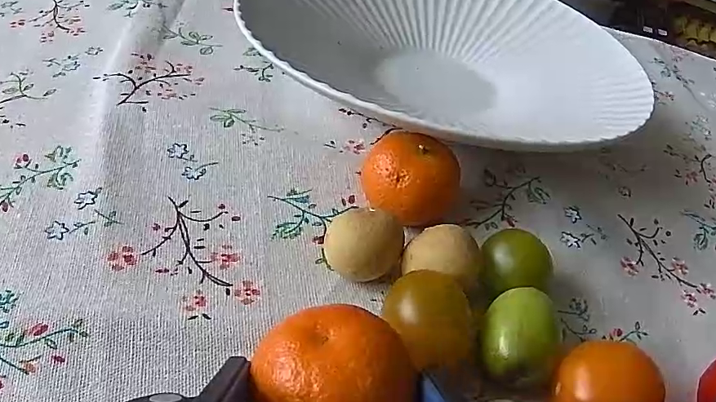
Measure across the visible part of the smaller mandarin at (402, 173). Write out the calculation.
True size ~ 3.8 cm
Edges: (365, 155), (457, 200)
Size in pixels = sqrt((457 - 365)**2 + (200 - 155)**2) = 102 px
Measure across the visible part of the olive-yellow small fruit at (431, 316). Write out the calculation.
True size ~ 3.2 cm
Edges: (405, 275), (462, 364)
Size in pixels = sqrt((462 - 405)**2 + (364 - 275)**2) = 106 px
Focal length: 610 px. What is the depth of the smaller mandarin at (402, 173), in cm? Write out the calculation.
Depth = focal length * true size / size in pixels = 610 * 3.8 / 102 = 22.7 cm
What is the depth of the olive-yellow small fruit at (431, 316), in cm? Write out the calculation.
Depth = focal length * true size / size in pixels = 610 * 3.2 / 106 = 18.4 cm
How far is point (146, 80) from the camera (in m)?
0.278
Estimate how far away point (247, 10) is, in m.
0.266
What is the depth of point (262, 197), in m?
0.233
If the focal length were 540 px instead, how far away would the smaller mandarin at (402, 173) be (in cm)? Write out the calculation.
Depth = focal length * true size / size in pixels = 540 * 3.8 / 102 = 20.1 cm
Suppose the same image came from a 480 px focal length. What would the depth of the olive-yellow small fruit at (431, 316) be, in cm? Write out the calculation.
Depth = focal length * true size / size in pixels = 480 * 3.2 / 106 = 14.5 cm
